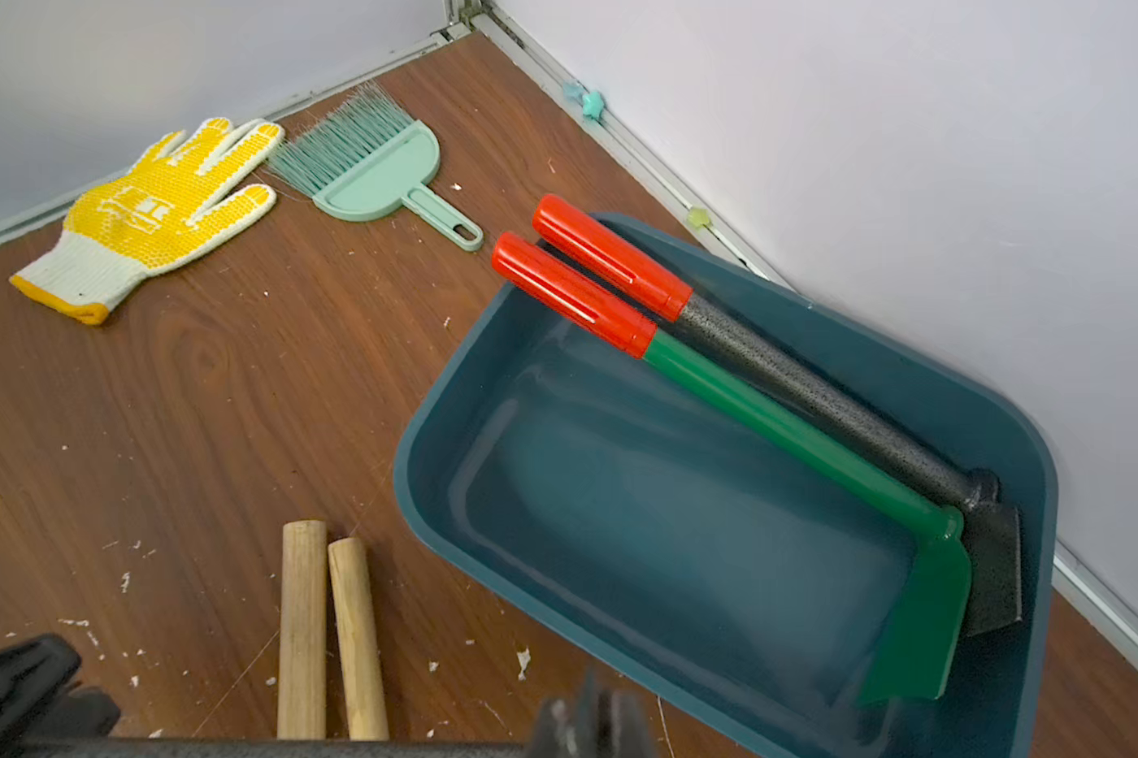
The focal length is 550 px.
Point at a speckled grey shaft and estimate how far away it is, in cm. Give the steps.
Position in the image: (703, 327)
Endpoints: (682, 312), (977, 503)
Apparent span = √((977 − 682)² + (503 − 312)²) = 351 px
Actual span ≈ 21.6 cm
Distance = focal length × actual span ÷ apparent span = 550 × 21.6 ÷ 351 = 33.8 cm
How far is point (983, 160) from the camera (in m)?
0.300
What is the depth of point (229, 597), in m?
0.342
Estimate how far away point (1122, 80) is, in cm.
24.1
